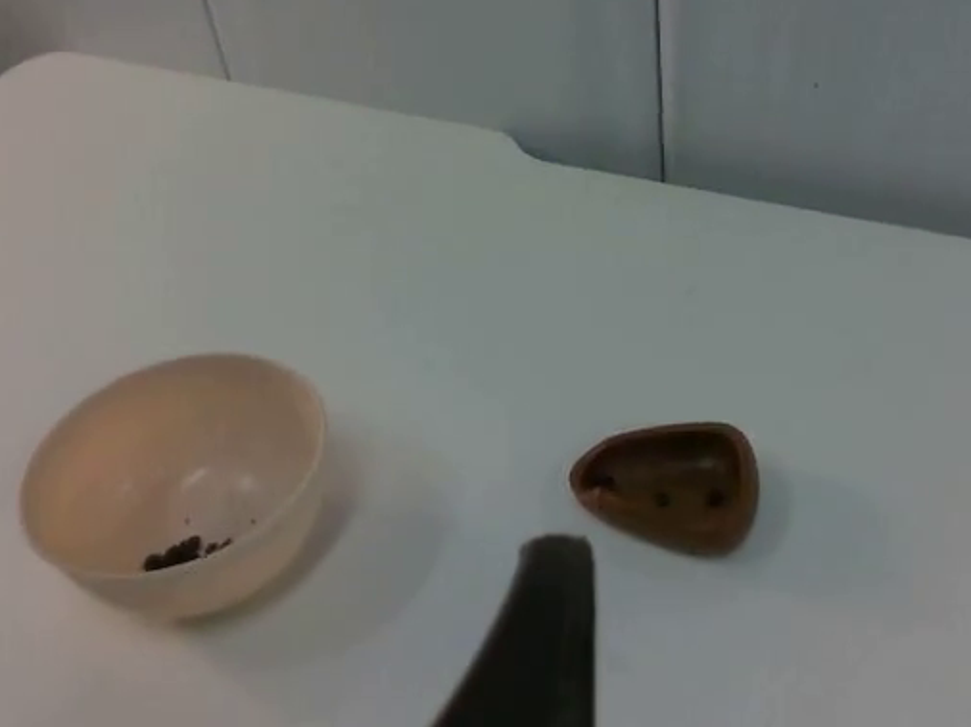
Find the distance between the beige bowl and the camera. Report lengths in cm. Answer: 62.0 cm.
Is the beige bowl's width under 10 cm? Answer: No.
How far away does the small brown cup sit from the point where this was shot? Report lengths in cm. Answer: 59.2 cm.
